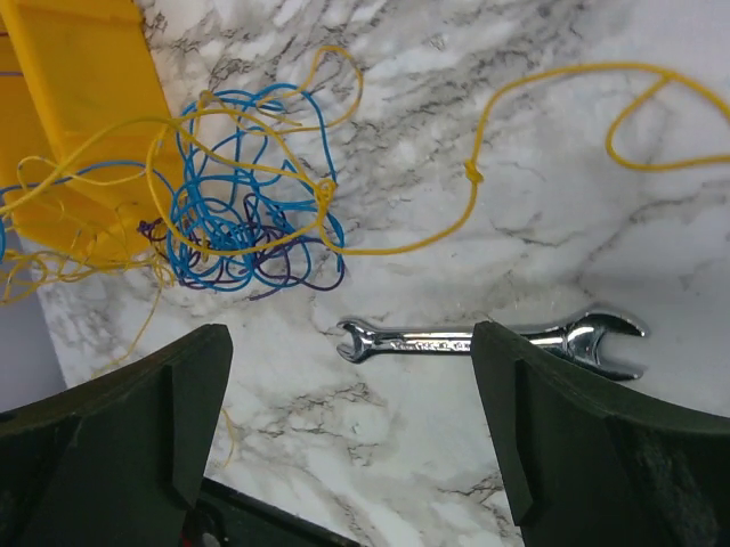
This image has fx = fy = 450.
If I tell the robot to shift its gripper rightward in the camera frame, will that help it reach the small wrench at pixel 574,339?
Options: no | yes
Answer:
yes
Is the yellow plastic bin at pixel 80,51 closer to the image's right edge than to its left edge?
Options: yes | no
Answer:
no
